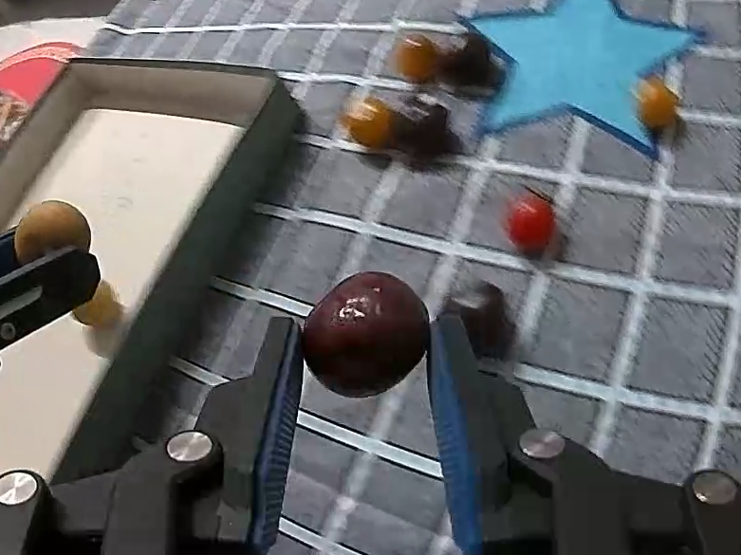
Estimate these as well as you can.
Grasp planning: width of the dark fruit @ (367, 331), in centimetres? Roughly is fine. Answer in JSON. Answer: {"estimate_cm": 3}
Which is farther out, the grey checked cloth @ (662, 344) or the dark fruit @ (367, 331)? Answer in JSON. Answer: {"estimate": "grey checked cloth"}
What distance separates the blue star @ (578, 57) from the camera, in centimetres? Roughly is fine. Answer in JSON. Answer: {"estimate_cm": 27}
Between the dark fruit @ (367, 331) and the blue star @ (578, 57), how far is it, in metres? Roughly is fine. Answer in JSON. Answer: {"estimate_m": 0.21}
